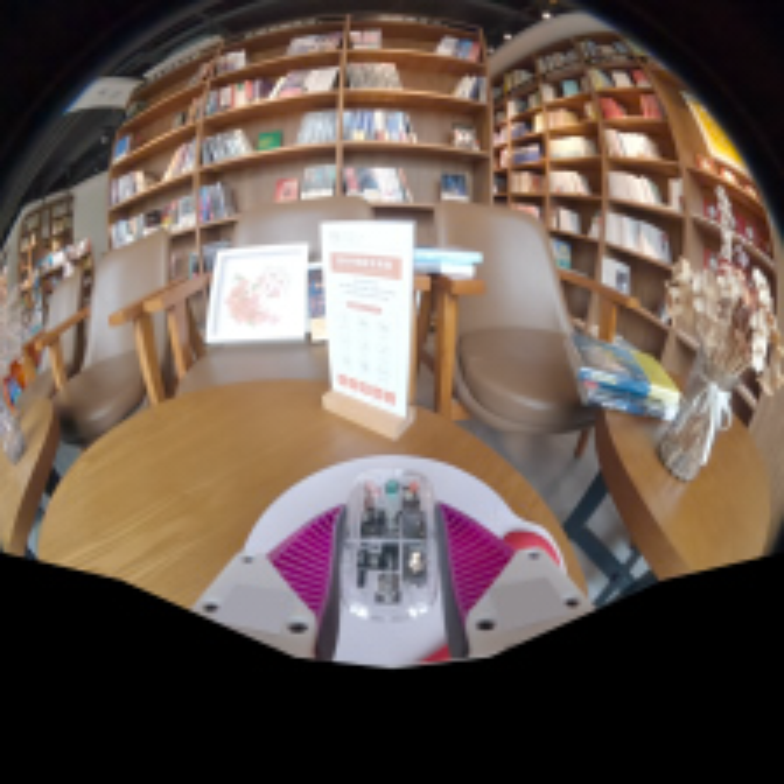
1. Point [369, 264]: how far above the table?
Its height is 0.176 m.
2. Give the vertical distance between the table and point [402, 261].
It's 0.183 m up.
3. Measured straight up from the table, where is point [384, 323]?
It's 0.121 m up.
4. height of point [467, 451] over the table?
Its height is 0.000 m.
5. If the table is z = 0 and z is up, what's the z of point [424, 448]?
Its height is 0.000 m.
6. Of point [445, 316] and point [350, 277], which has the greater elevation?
It's point [350, 277].
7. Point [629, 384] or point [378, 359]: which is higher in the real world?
It's point [378, 359].
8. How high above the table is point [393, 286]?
Its height is 0.159 m.
